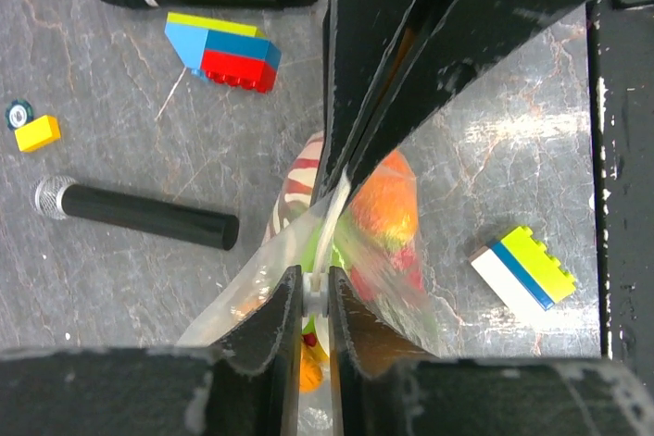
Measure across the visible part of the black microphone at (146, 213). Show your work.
True size: about 21.5 cm
Edge pixels: (34, 192), (238, 230)
Size in pixels = sqrt((238 - 34)^2 + (230 - 192)^2) = 208 px
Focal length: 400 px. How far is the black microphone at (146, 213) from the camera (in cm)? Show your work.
Distance from the camera = focal length * true size / size in pixels = 400 * 21.5 / 208 = 41.3 cm
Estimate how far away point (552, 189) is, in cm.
33.4
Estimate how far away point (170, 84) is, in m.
0.421
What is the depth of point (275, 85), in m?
0.392
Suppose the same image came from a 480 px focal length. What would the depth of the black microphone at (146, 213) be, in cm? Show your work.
Distance from the camera = focal length * true size / size in pixels = 480 * 21.5 / 208 = 49.6 cm
